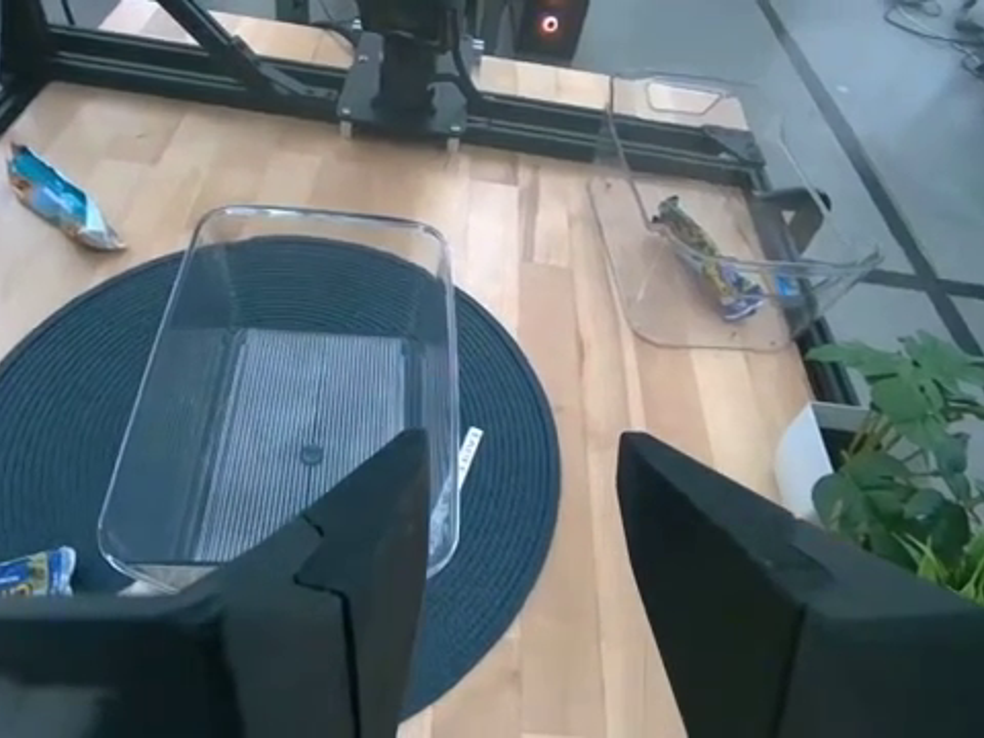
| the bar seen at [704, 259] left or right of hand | Right |
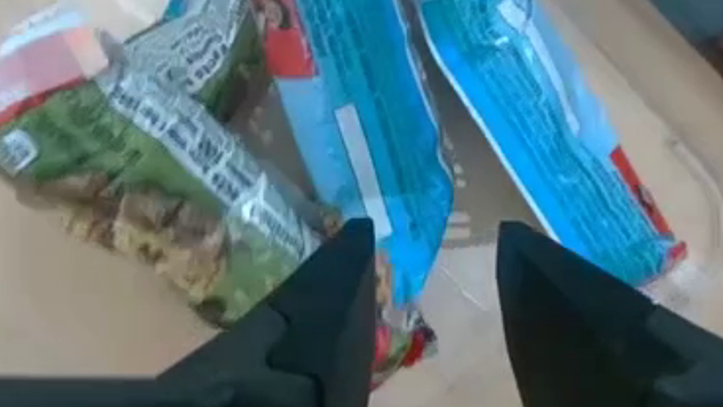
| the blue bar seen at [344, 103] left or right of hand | Left |
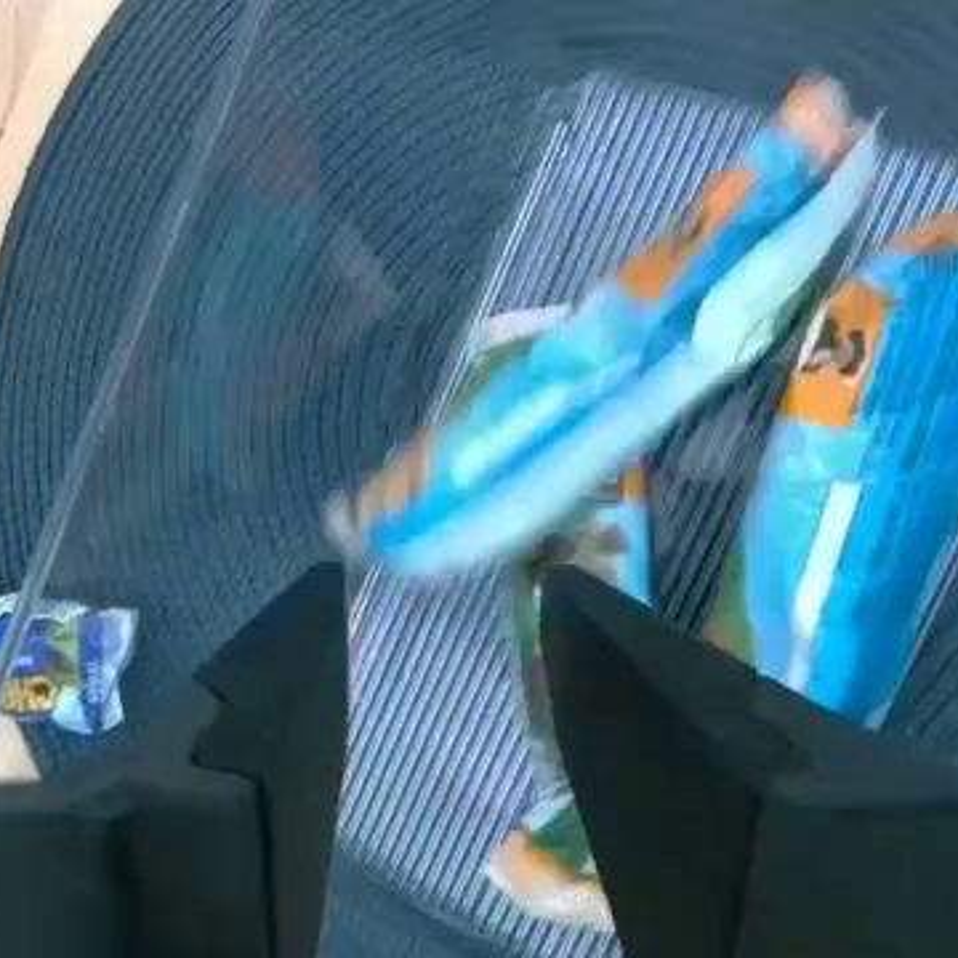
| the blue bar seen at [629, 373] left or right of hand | Right |
